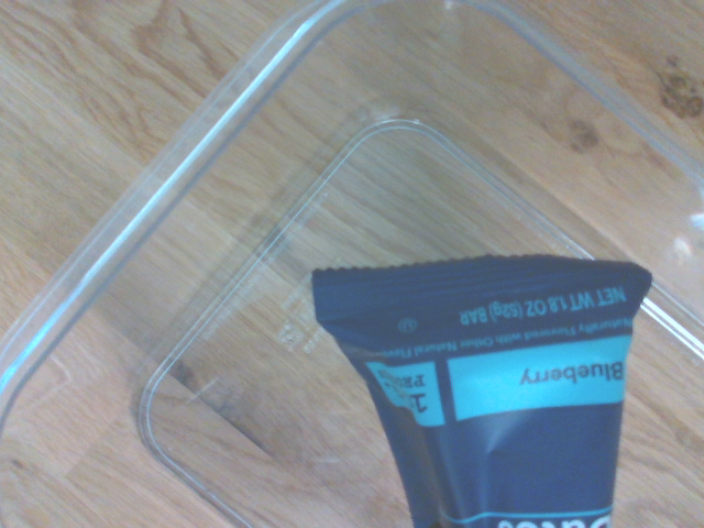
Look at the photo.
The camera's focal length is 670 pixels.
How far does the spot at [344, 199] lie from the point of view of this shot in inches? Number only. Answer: 9.5
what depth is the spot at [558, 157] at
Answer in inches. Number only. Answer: 9.6
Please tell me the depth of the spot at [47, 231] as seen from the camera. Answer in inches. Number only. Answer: 9.4
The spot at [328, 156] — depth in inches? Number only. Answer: 9.6
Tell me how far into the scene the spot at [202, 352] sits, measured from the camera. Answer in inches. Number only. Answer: 9.4
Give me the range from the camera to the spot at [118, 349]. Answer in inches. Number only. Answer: 9.3
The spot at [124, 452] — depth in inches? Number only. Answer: 9.3
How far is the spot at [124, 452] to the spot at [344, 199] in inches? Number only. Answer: 4.7
